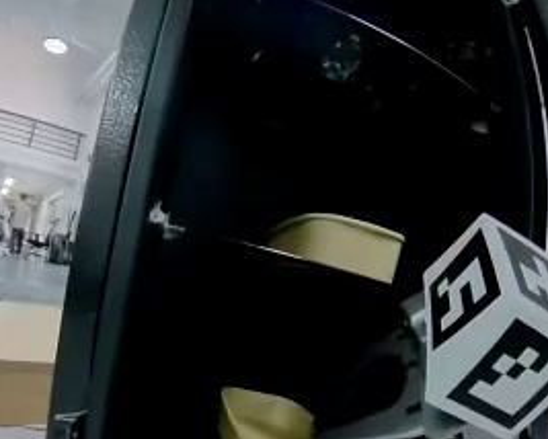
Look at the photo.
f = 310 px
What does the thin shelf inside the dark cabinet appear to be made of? The shelf appears to be made of a transparent material such as glass.
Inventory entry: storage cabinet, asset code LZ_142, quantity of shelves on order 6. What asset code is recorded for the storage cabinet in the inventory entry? LZ_142
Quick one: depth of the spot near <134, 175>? 150 millimeters
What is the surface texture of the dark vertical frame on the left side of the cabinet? The surface of the frame has a pebbled, slightly bumpy texture.
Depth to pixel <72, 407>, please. 116 millimeters
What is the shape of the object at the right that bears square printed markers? The object is shaped like a cube.
